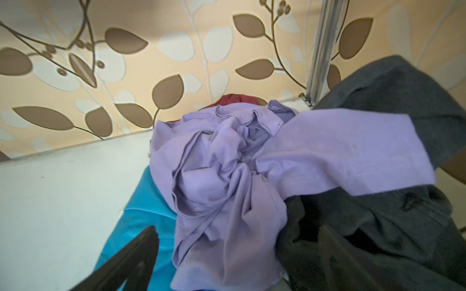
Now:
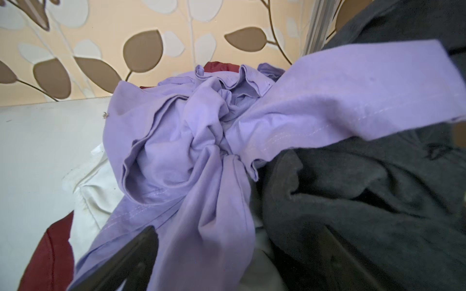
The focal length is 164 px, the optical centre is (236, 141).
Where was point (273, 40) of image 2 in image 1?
[280, 67]
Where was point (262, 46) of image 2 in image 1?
[270, 73]
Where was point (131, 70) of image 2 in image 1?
[158, 108]
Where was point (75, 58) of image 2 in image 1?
[115, 105]
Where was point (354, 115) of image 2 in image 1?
[340, 176]
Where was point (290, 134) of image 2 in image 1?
[294, 183]
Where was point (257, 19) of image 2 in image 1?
[263, 52]
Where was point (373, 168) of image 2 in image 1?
[363, 212]
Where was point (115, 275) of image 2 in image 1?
on the gripper
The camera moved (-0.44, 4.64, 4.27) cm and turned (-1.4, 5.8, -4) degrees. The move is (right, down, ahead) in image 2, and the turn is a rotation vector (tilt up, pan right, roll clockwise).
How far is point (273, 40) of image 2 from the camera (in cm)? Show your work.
Match in image 1: (280, 67)
Lens distortion: small, but non-square pixels can throw off triangulation
Depth by eye: about 42.9 cm
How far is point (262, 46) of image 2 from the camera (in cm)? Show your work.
Match in image 1: (270, 73)
Lens distortion: small, but non-square pixels can throw off triangulation
Depth by eye: about 43.4 cm
